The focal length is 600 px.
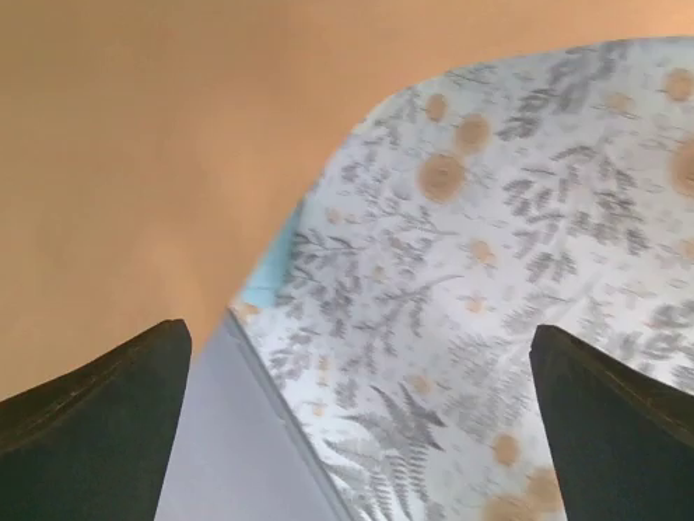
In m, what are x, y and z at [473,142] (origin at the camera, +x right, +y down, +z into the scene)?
(0.097, -0.090, 0.455)

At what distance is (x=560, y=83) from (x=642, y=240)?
125 millimetres

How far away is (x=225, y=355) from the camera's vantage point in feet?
1.976

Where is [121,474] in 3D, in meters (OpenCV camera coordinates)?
(-0.041, 0.038, 0.110)

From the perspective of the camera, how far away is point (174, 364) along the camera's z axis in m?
0.138

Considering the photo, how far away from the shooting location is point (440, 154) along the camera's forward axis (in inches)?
18.57

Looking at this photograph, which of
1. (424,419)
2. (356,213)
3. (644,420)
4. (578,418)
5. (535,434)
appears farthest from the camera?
(356,213)

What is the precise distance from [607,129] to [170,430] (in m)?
0.362

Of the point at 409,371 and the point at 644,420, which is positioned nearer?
the point at 644,420

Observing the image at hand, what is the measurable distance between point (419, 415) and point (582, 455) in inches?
14.69

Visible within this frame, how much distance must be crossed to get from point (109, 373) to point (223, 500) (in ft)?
1.406

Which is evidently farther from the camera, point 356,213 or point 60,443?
point 356,213

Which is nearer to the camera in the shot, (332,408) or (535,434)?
(535,434)

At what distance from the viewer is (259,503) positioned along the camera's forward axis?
0.515 m

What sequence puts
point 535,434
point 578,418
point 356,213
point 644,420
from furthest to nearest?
1. point 356,213
2. point 535,434
3. point 578,418
4. point 644,420

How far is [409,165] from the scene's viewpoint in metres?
0.487

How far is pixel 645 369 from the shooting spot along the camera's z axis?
1.252ft

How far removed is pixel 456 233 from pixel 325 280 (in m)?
0.132

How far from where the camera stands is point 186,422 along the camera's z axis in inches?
20.75

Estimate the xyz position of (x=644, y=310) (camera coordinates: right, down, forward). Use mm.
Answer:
(194, 32, 382)

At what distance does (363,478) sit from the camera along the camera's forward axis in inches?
19.94

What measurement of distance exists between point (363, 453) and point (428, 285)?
0.155 metres

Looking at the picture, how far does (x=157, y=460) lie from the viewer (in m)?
0.128
